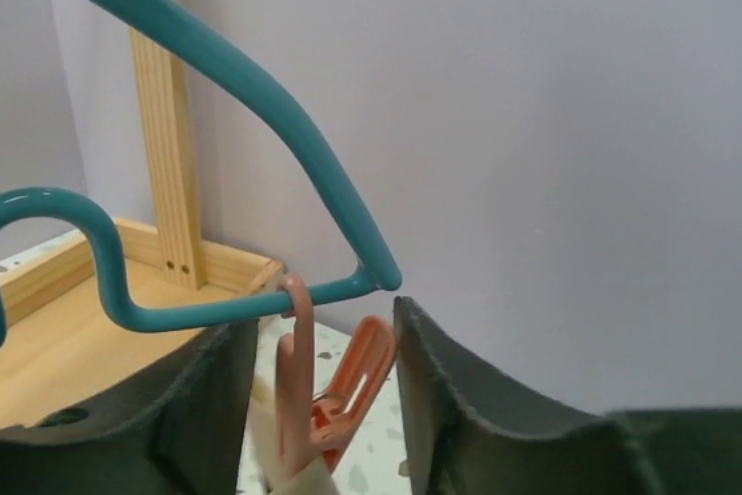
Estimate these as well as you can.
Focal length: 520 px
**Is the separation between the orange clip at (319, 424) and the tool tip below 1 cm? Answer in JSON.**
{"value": false}

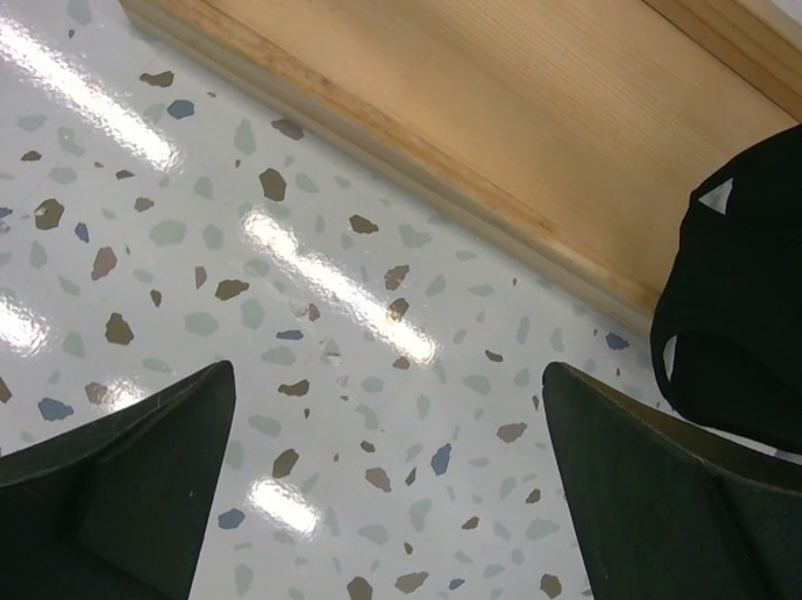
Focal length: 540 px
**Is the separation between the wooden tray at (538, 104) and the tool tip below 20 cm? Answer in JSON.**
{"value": false}

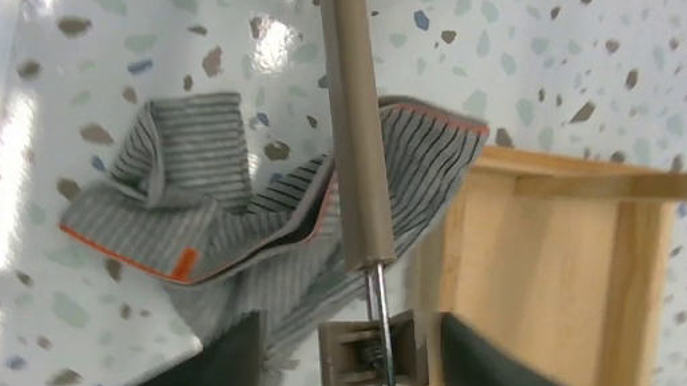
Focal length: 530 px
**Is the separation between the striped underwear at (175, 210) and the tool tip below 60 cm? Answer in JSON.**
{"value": true}

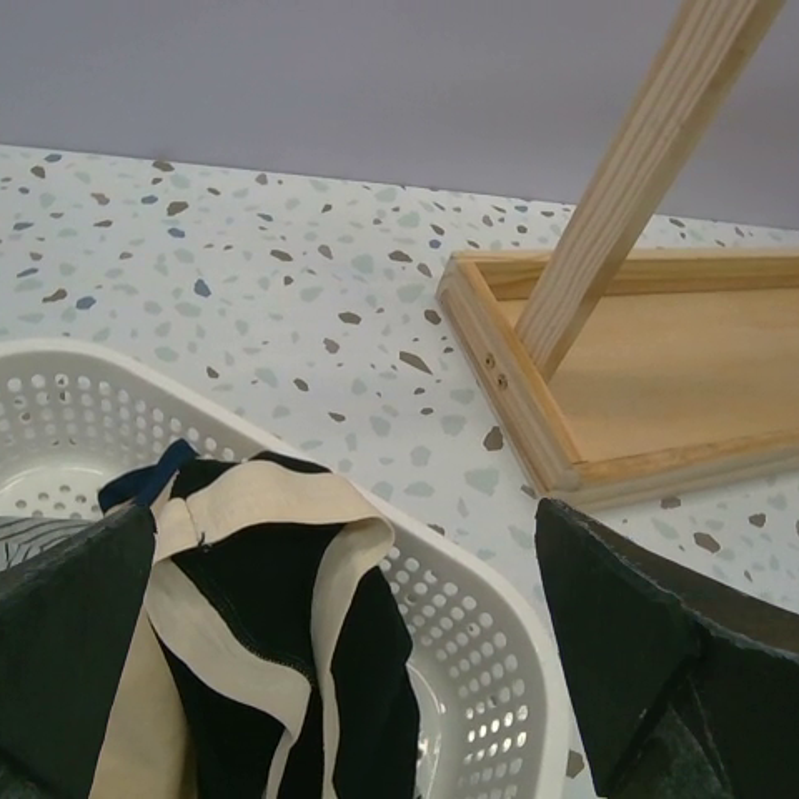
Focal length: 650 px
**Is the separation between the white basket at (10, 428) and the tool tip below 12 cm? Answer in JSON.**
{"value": false}

